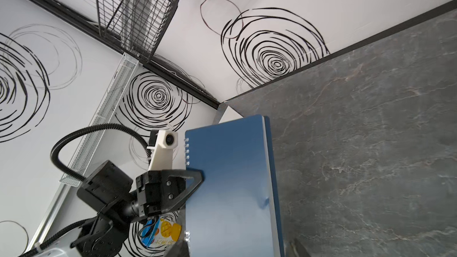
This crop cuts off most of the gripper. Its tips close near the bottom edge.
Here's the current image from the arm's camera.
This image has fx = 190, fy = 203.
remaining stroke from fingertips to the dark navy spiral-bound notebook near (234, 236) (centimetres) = 12.2
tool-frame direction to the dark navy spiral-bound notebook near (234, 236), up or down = down
